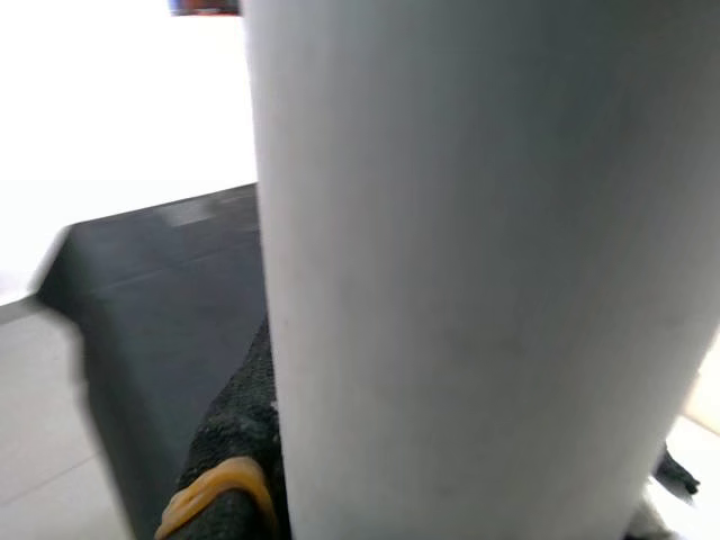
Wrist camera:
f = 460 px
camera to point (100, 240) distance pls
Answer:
Roughly 18.3 inches from the viewpoint.
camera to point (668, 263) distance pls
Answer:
Roughly 1.8 inches from the viewpoint.
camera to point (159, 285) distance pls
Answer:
Roughly 16.1 inches from the viewpoint.
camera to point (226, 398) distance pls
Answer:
Roughly 2.7 inches from the viewpoint.
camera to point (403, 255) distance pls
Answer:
Roughly 1.8 inches from the viewpoint.
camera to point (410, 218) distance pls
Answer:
Roughly 1.7 inches from the viewpoint.
